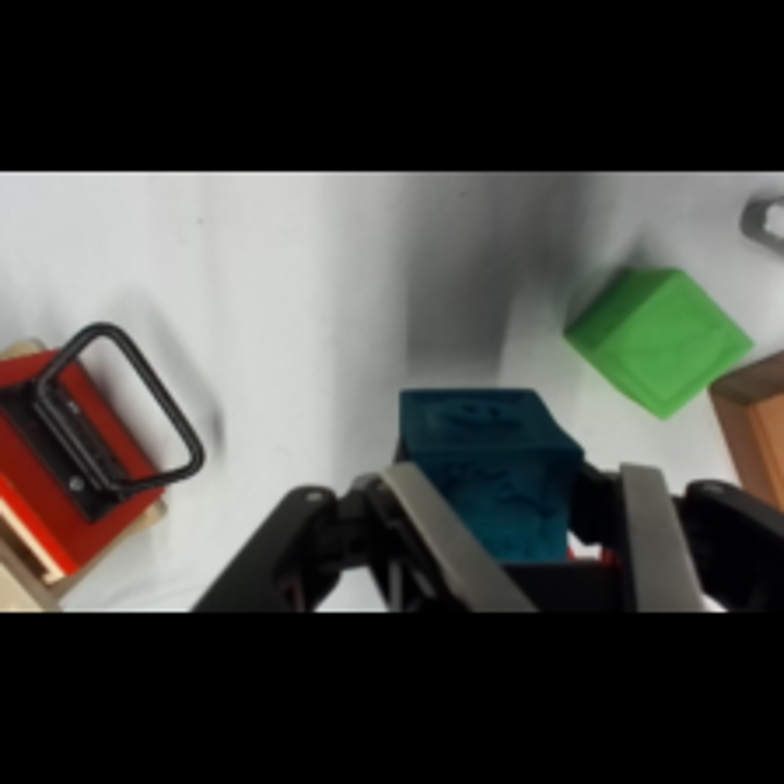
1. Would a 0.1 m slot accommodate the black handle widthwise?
yes
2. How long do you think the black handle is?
0.094 m
